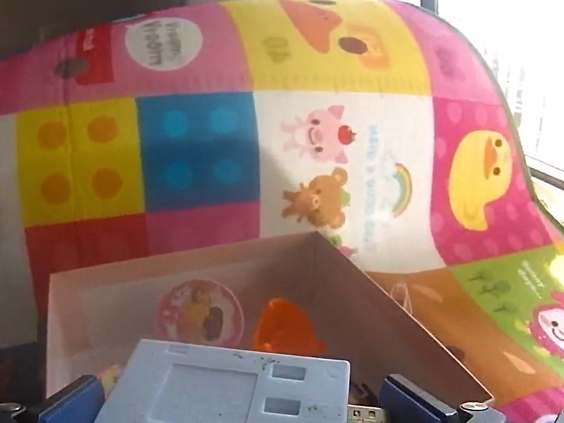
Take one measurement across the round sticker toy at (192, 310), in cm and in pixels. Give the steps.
True span ≈ 5.3 cm
Endpoints: (158, 307), (243, 315)
Span in pixels = √((243 − 158)² + (315 − 307)²) = 85 px
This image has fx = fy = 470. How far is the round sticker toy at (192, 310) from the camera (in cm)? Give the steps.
Depth = focal length × true span ÷ span in pixels = 470 × 5.3 ÷ 85 = 29.3 cm
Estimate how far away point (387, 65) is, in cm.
42.6
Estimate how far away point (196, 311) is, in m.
0.290
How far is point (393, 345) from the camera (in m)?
0.259
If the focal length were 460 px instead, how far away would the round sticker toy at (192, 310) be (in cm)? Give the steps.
Depth = focal length × true span ÷ span in pixels = 460 × 5.3 ÷ 85 = 28.7 cm
